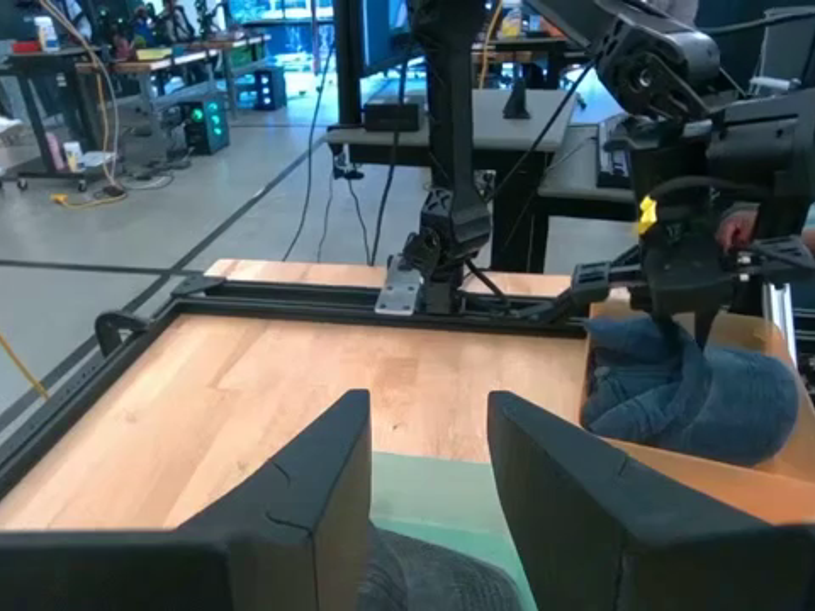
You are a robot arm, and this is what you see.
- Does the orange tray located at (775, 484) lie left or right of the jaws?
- Right
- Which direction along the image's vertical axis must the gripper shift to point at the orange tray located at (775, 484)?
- Down
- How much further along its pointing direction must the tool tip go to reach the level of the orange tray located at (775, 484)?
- 24.1cm
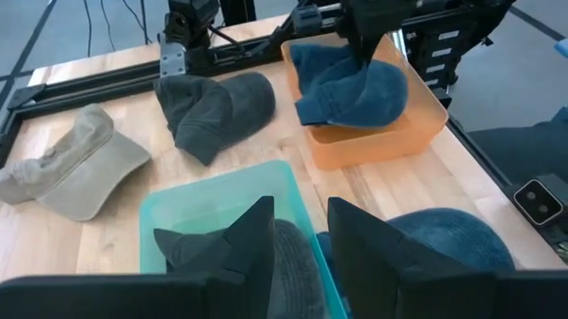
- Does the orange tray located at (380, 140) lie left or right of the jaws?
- Right
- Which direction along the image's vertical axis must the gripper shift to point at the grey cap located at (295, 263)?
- Down
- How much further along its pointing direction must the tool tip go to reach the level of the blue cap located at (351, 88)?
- 30.3cm
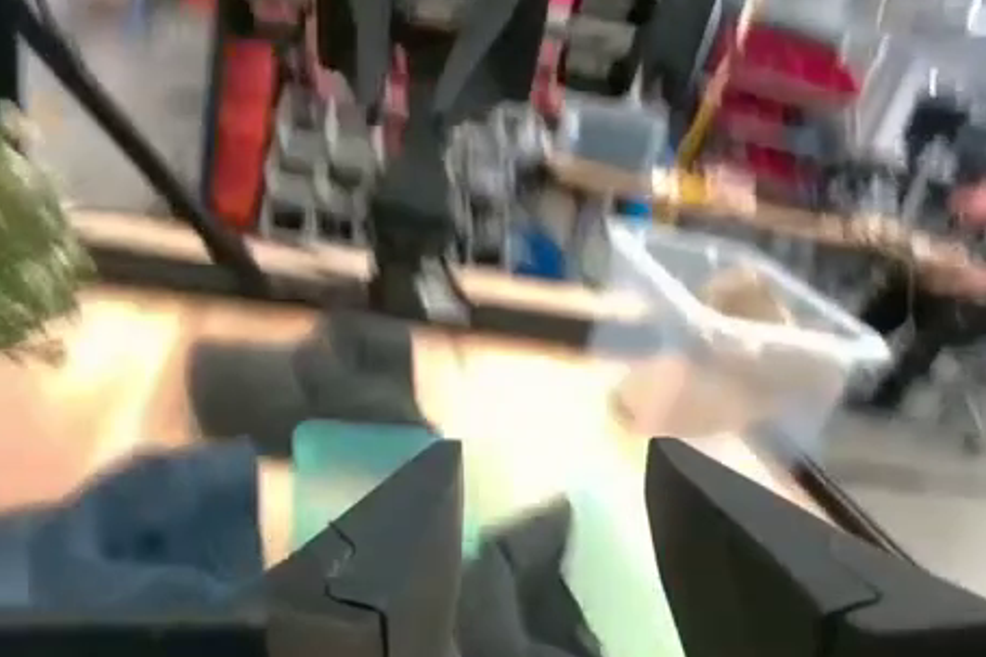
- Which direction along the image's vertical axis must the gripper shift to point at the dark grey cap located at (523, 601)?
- Down
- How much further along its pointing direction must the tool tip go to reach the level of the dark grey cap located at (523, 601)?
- 21.0cm
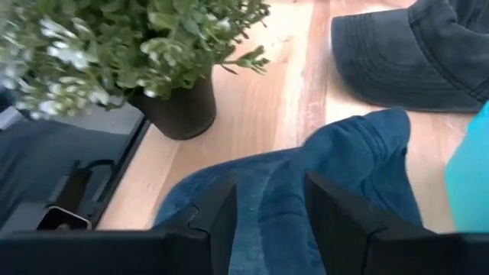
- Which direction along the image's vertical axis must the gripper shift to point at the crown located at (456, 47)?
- Up
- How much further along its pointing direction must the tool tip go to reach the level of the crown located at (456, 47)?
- 13.0cm
